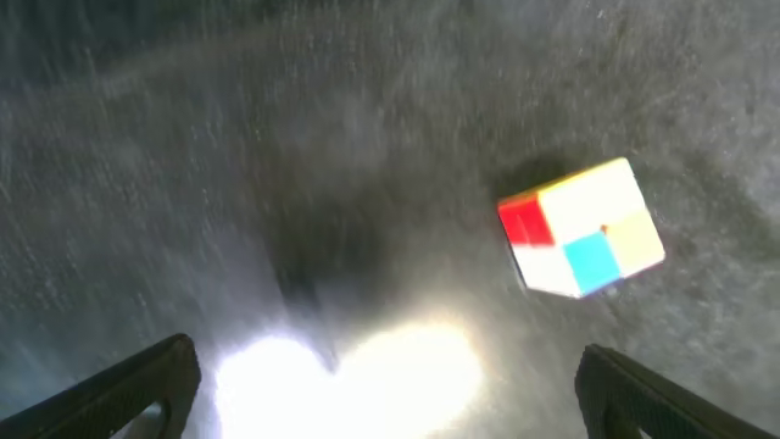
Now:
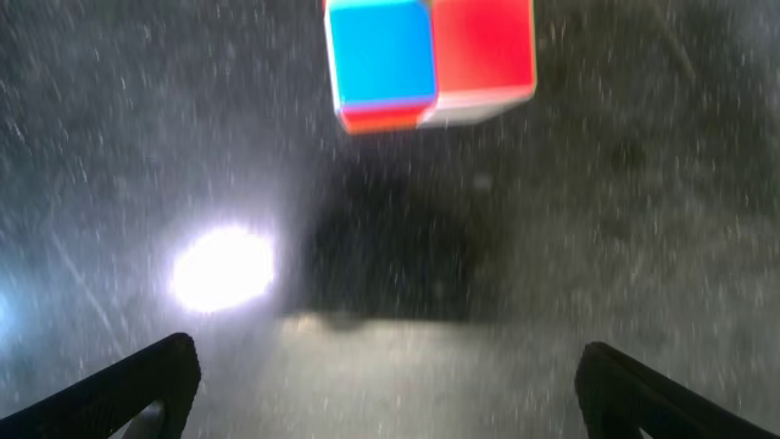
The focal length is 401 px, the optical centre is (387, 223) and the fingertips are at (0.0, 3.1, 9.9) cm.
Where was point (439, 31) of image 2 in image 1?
[613, 243]
